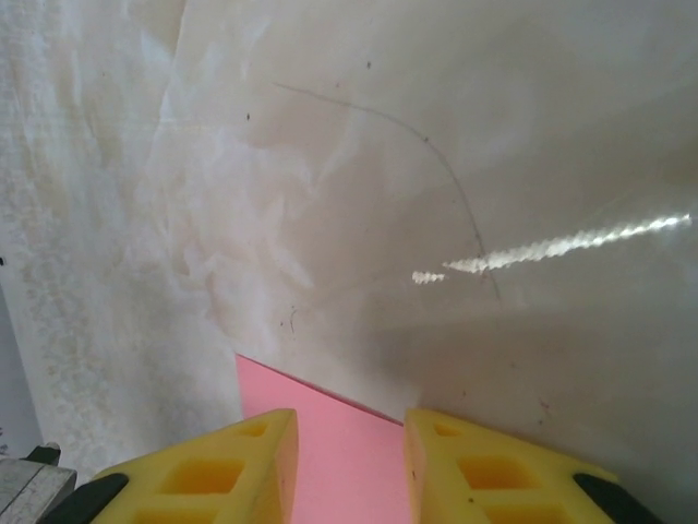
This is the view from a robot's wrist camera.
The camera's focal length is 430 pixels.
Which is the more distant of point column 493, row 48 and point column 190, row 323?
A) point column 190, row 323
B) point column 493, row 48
A) point column 190, row 323
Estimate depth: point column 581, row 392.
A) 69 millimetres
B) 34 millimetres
A) 69 millimetres
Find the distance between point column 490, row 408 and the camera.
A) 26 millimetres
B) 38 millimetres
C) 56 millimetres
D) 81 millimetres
D) 81 millimetres
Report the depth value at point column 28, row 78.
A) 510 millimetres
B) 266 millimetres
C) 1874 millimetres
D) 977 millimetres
B) 266 millimetres
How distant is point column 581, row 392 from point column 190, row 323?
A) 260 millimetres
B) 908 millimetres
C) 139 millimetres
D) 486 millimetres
C) 139 millimetres
